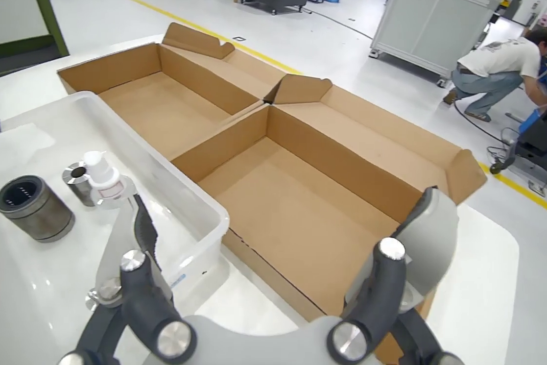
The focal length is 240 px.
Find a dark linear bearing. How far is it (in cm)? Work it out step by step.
Pixel: (32, 209)
Edges: (18, 227), (53, 192)
Span in the image = √((53 − 18)² + (227 − 192)²) = 49 px
True span ≈ 4.9 cm
Distance from the camera = focal length × true span ÷ span in the image = 240 × 4.9 ÷ 49 = 24.0 cm
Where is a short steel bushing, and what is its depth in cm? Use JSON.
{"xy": [78, 184], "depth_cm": 28.0}
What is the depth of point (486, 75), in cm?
154.2
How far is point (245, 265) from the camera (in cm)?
29.2
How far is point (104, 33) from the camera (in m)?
2.158
